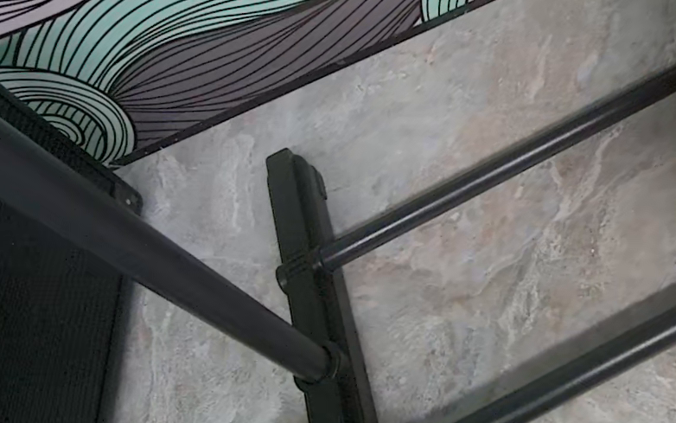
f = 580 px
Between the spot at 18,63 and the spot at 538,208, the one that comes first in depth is the spot at 538,208.
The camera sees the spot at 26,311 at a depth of 18.3 in.
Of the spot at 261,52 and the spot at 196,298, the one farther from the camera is the spot at 261,52.
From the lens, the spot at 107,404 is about 20.0 in away.
